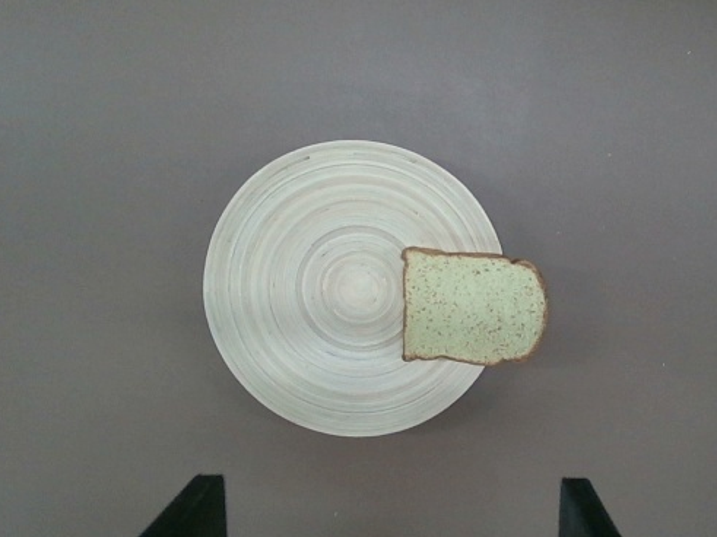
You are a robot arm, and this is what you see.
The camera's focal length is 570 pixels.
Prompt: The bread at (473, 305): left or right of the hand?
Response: The side of the gripper that the bread at (473, 305) is on is the right.

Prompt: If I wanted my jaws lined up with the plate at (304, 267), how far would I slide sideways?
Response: The lateral shift required before the jaws line up with the plate at (304, 267) is 11.9 centimeters left.

